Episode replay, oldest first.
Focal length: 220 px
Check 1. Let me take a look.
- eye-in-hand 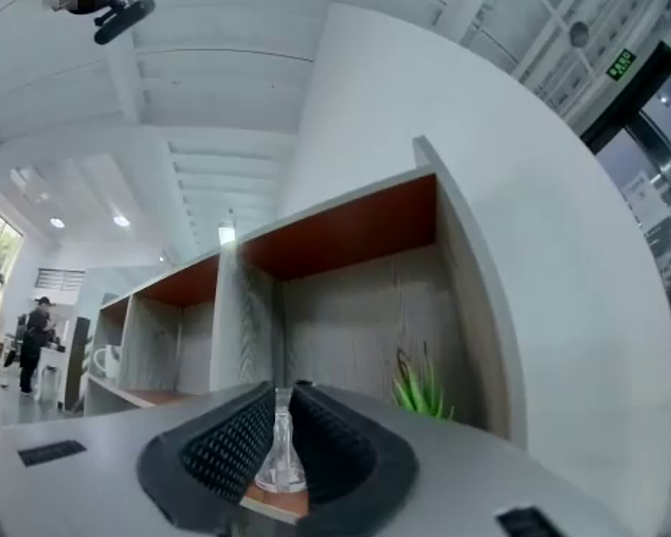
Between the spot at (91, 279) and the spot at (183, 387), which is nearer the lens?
the spot at (183, 387)
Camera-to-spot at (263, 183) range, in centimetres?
approximately 209.8 centimeters
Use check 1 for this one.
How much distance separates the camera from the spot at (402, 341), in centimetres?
approximately 26.4 centimeters
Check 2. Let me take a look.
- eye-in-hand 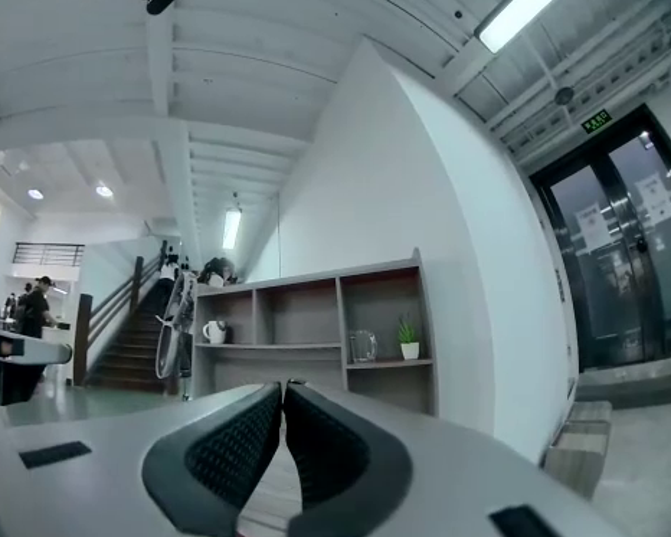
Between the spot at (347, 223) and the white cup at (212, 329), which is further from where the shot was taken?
the spot at (347, 223)
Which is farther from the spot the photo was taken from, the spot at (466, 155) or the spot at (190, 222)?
the spot at (190, 222)
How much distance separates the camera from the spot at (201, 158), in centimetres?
approximately 187.9 centimeters
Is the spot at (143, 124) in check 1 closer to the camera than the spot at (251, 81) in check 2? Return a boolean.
true
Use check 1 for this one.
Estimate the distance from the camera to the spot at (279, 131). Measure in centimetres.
approximately 148.2 centimeters
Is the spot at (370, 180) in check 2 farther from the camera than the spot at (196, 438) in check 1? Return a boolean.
true
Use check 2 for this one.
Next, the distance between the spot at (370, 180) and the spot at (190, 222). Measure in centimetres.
approximately 267.0 centimeters
